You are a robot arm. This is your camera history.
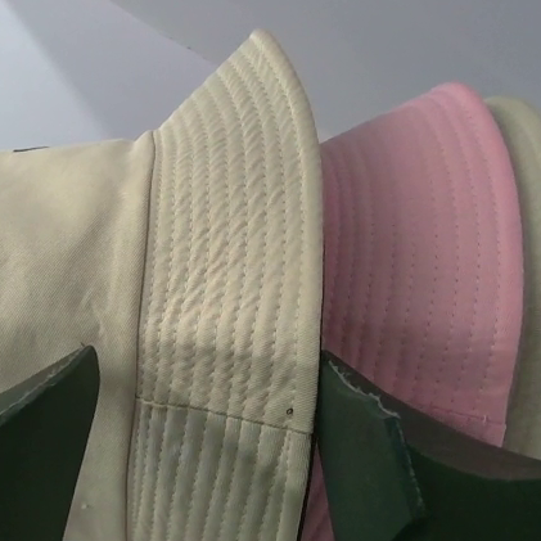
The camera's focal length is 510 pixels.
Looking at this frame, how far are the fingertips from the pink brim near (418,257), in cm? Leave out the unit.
7.9
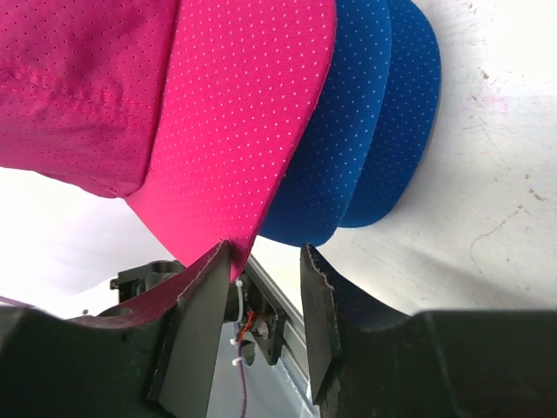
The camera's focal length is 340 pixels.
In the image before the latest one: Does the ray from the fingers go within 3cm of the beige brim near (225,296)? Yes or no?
Yes
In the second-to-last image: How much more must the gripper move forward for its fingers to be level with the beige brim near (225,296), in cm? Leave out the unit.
1.3
